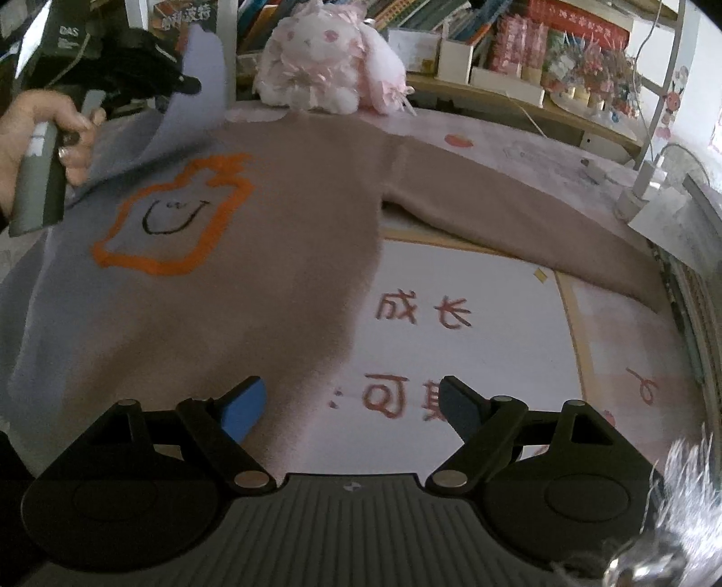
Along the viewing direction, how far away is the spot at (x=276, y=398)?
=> 169 millimeters
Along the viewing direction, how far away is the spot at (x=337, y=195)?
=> 276 millimeters
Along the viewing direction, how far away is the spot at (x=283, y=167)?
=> 311 millimeters
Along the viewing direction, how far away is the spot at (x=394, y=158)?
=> 323 millimeters
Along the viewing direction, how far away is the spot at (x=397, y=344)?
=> 200 millimeters
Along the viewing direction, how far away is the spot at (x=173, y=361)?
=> 179 millimeters
